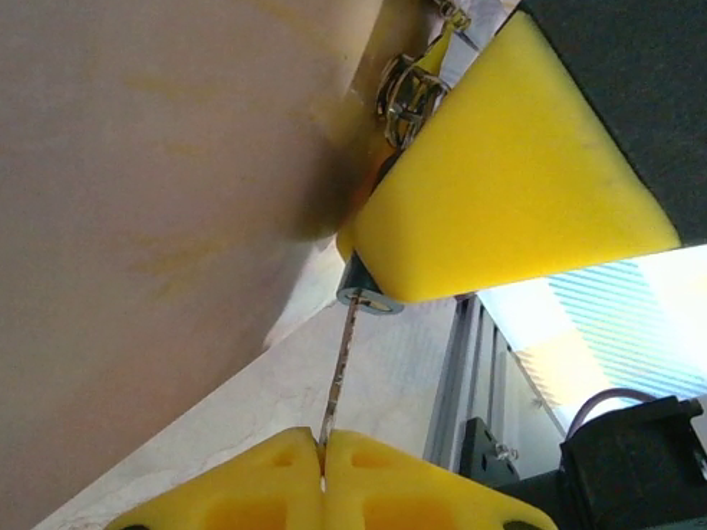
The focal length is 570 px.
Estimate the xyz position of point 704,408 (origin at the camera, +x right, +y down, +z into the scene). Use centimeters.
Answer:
(19.0, 7.8, 31.6)

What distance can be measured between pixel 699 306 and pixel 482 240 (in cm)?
64.2

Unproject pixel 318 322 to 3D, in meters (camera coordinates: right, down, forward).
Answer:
(-0.022, 0.035, 0.346)

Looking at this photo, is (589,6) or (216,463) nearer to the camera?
(589,6)

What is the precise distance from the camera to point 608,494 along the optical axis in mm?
316

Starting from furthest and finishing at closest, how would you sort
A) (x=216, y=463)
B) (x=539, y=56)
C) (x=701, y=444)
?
1. (x=701, y=444)
2. (x=216, y=463)
3. (x=539, y=56)

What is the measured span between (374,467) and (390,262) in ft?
0.096

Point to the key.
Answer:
[339, 378]

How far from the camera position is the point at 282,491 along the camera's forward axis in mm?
72

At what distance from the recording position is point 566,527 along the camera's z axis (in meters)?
0.337

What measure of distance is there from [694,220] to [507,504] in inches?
1.68

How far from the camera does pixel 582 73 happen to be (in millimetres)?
72

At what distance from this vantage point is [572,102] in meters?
0.072

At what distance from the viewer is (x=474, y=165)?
76 mm

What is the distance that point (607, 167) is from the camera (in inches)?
2.83

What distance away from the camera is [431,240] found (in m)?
0.081

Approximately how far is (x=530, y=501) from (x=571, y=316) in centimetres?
33.9

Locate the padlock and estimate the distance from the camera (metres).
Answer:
(370, 300), 0.096 metres

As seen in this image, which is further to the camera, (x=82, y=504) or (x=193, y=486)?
(x=82, y=504)
